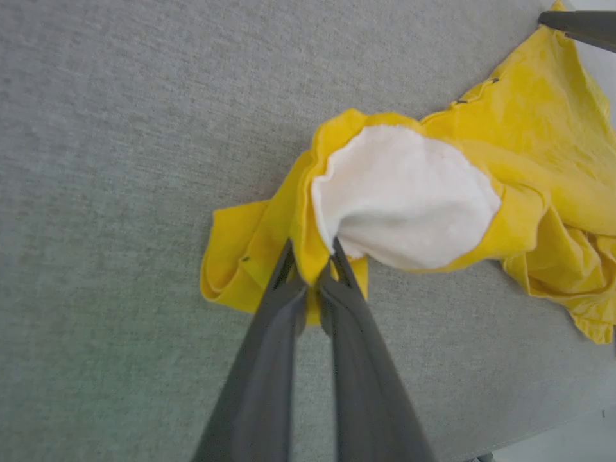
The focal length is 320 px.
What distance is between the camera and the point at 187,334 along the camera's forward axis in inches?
4.24

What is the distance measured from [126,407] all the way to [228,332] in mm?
39

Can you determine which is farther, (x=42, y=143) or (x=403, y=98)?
(x=403, y=98)

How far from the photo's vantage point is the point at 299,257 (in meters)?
0.084

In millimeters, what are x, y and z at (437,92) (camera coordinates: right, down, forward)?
(70, -74, 166)

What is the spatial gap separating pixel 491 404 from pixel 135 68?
259mm

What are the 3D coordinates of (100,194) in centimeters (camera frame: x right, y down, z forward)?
(-6.4, -1.1, 9.3)

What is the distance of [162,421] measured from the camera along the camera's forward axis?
0.106 m

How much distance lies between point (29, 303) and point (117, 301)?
2.3 cm

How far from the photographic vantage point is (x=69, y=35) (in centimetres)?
8.8

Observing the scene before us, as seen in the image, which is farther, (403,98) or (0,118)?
(403,98)

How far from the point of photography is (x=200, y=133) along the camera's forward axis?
0.106 m

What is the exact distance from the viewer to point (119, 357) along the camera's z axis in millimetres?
99

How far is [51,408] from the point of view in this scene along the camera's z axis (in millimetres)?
90

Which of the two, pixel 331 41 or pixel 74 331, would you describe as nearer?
pixel 74 331

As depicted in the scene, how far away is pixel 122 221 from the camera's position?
0.096 metres

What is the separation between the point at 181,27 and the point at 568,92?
0.912 feet

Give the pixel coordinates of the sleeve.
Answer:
(341, 126)
